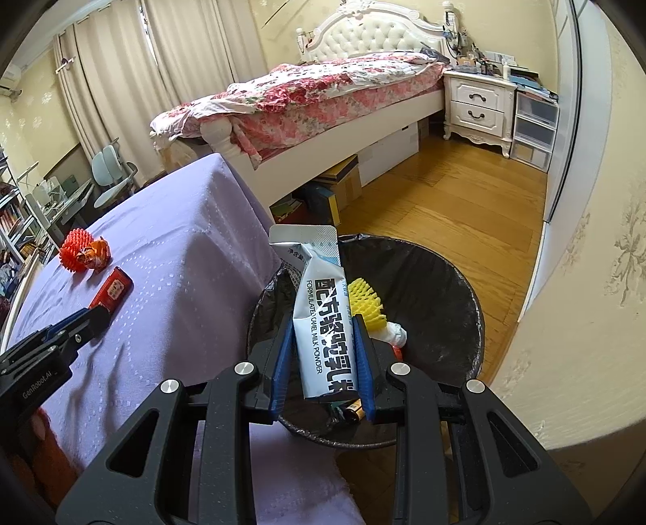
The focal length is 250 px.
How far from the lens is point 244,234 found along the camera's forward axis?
1.226 feet

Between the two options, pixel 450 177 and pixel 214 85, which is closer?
pixel 450 177

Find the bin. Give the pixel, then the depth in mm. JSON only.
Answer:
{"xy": [464, 315], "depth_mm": 243}

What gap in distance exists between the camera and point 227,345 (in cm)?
23.2

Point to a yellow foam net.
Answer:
(365,303)

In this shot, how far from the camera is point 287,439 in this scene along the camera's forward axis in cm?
18.7

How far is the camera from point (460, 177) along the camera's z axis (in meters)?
1.21

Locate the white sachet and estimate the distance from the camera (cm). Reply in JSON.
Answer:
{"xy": [323, 323], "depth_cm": 10.7}

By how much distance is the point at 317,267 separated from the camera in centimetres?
12.1

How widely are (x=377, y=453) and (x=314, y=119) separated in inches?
42.87

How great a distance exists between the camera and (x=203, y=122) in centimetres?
55.2

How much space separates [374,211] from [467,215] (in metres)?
0.45

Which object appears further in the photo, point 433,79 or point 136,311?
point 433,79

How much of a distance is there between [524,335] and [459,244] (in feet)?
1.77

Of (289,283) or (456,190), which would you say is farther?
(456,190)

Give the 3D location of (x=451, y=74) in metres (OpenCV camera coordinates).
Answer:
(0.868, -1.272, 1.181)

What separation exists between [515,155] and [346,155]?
129.9 centimetres

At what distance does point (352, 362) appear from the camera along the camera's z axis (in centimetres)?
9.6

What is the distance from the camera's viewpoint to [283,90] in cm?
68.6

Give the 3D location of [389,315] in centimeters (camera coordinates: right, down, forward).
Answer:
(9.0, 7.6, 33.3)
